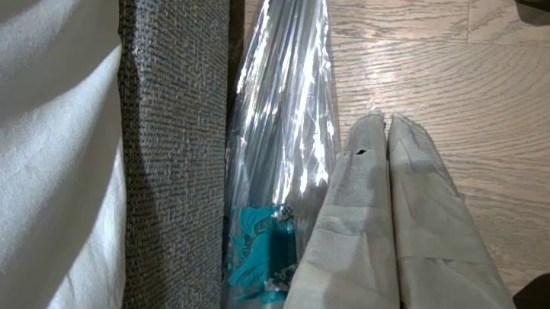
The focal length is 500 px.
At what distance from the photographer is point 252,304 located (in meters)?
0.51

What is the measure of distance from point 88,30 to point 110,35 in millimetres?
25

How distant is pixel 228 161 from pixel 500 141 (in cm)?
31.1

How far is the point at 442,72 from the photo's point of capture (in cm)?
55.7

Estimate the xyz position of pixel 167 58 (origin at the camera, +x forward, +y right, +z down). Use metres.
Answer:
(0.319, -0.066, -0.060)

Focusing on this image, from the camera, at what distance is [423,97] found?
1.839 feet

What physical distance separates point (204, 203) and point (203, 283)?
68 millimetres

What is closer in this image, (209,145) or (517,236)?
(209,145)

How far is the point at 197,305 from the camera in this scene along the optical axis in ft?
1.32

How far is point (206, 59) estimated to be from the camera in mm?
399

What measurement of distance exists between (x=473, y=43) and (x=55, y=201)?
0.49 meters

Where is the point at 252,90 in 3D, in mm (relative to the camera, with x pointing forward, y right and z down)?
(540, -23, -69)

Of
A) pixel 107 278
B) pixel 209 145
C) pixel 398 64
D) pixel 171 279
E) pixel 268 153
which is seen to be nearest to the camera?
pixel 107 278

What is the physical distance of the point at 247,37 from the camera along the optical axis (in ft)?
1.86

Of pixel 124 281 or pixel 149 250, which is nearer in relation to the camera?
pixel 124 281

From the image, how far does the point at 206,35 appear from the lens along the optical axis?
0.40 meters

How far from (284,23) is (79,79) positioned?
0.35 meters

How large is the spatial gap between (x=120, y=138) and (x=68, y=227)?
0.06 meters

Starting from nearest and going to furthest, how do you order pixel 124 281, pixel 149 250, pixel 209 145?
1. pixel 124 281
2. pixel 149 250
3. pixel 209 145

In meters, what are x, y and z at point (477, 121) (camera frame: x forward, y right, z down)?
(0.552, 0.235, -0.039)

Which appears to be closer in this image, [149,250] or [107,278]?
[107,278]

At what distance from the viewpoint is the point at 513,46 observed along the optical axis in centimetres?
54.4

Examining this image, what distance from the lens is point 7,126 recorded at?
18.8 cm
